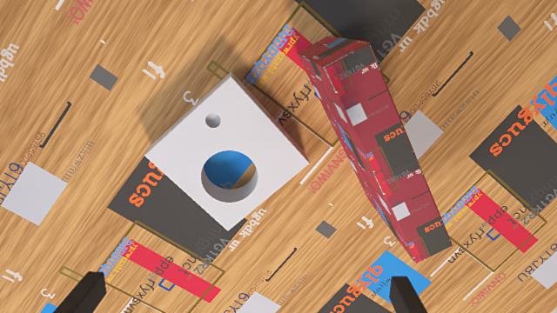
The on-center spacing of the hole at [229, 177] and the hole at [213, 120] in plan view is 3.4 cm.
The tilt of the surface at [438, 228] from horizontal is 1°.
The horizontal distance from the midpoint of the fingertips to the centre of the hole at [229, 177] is 0.9 cm.
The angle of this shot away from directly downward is 21°.
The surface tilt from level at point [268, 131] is 0°.
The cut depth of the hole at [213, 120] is 0.4 cm.
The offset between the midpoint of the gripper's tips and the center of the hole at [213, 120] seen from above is 4.1 cm.
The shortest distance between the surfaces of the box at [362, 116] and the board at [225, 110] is 2.3 cm.
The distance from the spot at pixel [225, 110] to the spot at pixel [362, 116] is 7.9 cm.
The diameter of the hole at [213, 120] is 0.8 cm.
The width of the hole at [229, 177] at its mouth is 3.3 cm.
